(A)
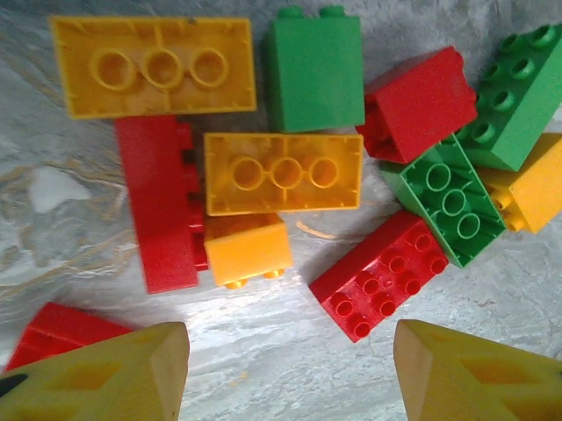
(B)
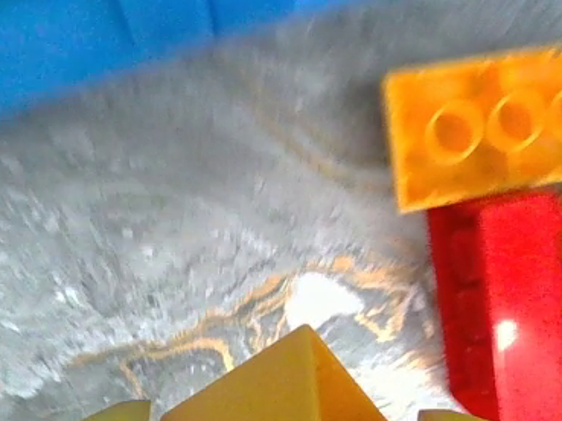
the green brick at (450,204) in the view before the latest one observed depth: 6.6 inches
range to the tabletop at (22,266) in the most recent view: 5.8 inches
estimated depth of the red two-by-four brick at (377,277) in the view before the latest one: 6.5 inches
